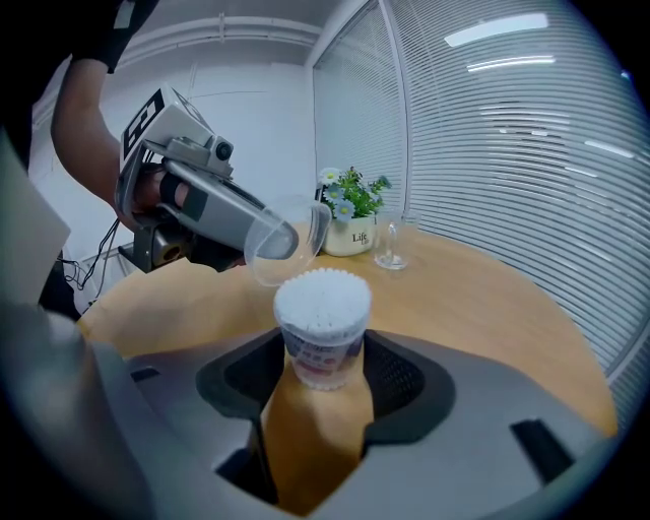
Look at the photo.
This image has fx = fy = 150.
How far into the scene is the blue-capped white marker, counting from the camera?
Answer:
I don't see a blue-capped white marker.
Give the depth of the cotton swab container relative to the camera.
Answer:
2.3 inches
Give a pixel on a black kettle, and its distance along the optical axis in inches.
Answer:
I don't see a black kettle.
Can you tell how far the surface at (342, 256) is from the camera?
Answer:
12.9 inches
